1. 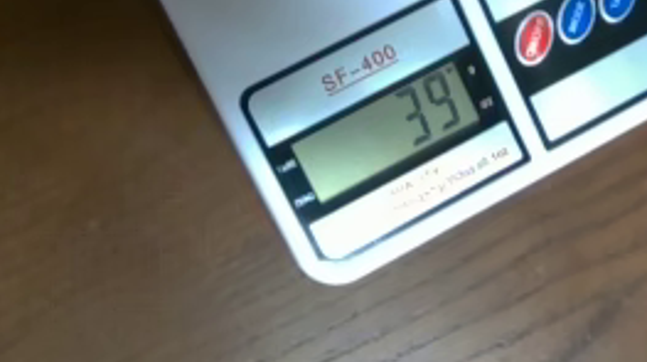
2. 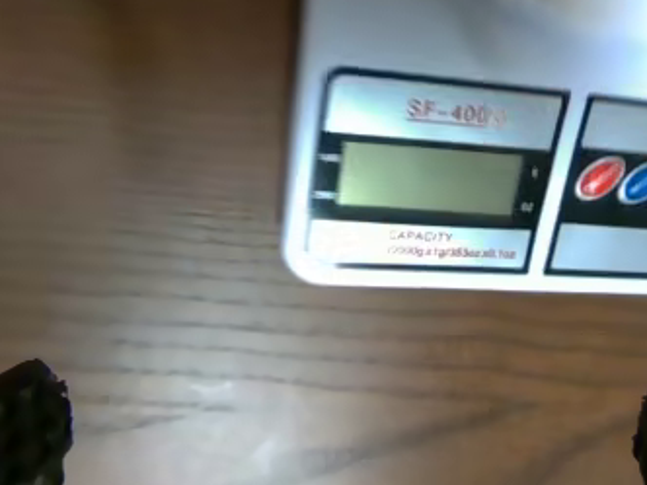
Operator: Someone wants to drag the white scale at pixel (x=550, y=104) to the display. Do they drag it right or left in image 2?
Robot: left
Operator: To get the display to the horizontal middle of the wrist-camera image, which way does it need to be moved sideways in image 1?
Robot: left
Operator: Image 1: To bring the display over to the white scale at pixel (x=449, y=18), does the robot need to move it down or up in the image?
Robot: up
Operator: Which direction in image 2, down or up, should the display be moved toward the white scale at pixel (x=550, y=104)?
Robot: up
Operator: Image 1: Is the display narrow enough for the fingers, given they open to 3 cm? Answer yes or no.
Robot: yes
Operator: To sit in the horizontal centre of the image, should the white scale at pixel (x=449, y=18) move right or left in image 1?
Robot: left
